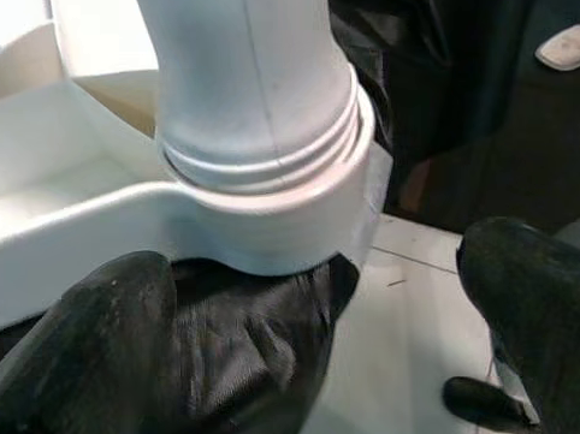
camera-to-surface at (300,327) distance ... 16.7 cm
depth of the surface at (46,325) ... 6.8 cm
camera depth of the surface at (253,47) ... 11.2 cm
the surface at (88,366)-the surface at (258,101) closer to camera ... the surface at (88,366)
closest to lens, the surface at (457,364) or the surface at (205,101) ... the surface at (205,101)
